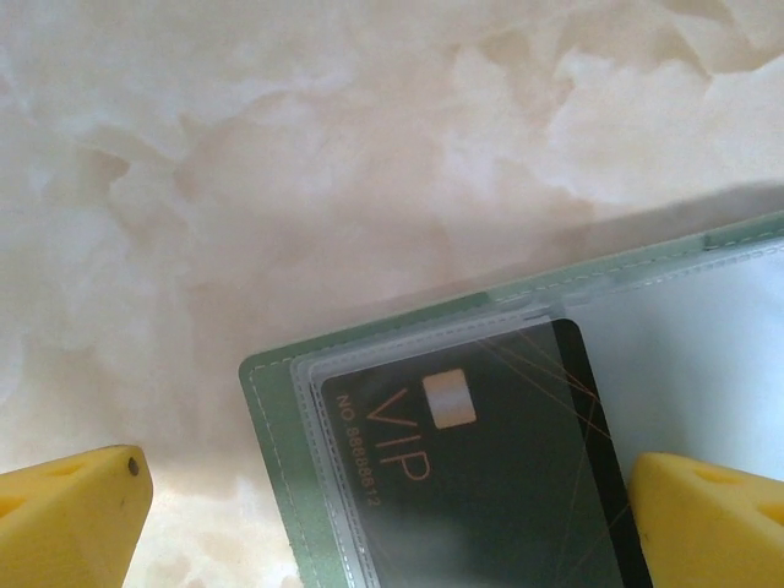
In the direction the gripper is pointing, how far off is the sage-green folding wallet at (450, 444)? Close to 0.8 cm.
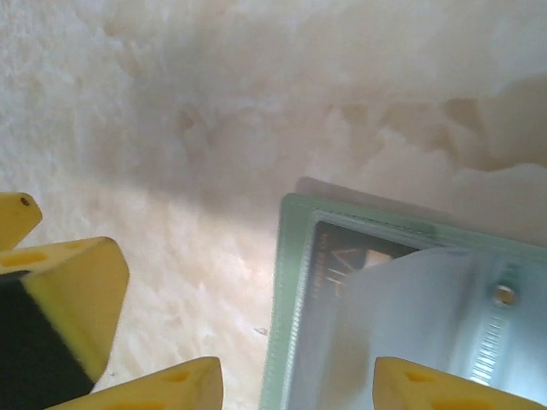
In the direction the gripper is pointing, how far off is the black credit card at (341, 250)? Close to 5.9 cm.
